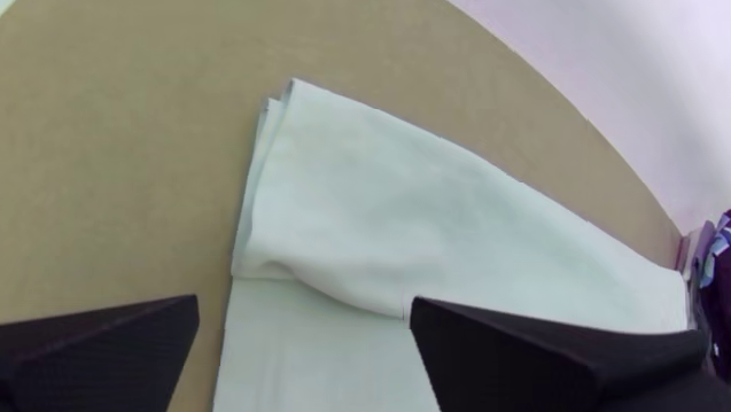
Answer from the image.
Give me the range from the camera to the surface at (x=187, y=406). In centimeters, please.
About 17.0 centimeters
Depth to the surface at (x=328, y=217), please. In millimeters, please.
About 238 millimeters
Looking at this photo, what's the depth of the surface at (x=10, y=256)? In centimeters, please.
About 14.3 centimeters
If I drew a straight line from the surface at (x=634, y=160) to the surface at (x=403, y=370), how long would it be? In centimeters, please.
About 63.2 centimeters
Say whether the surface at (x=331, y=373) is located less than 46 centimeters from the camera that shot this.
Yes
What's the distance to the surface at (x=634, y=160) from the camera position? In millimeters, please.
About 607 millimeters
